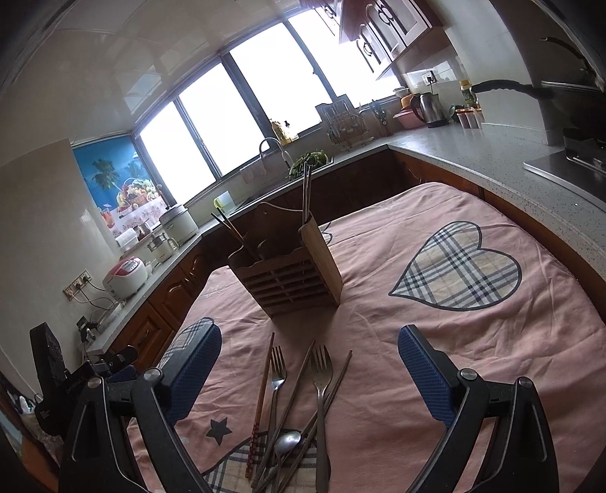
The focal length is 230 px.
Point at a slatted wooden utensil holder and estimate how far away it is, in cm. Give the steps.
Position in the image: (295, 274)
Edge pixels: (255, 209), (303, 308)
Size in pixels = sqrt((303 - 255)**2 + (308 - 209)**2) = 110 px
Real size ~ 18.4 cm
Distance = focal length * real size / size in pixels = 230 * 18.4 / 110 = 38.5 cm
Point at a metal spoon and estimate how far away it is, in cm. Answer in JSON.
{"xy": [287, 442], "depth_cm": 19.6}
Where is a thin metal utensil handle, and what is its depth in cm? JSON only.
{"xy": [322, 457], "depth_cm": 17.0}
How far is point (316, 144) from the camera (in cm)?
169.4
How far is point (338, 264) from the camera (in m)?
0.465
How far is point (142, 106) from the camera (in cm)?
154.0
